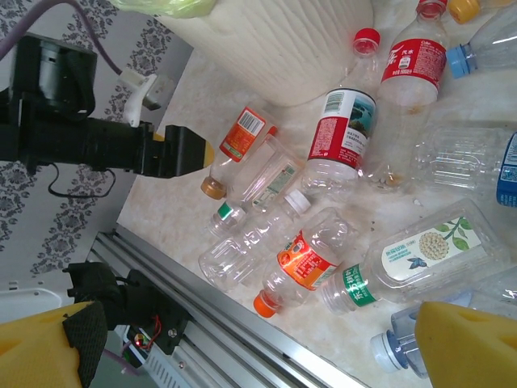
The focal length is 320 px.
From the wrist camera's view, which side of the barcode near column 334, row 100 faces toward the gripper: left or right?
left

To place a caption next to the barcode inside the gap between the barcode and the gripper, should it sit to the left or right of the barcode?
left

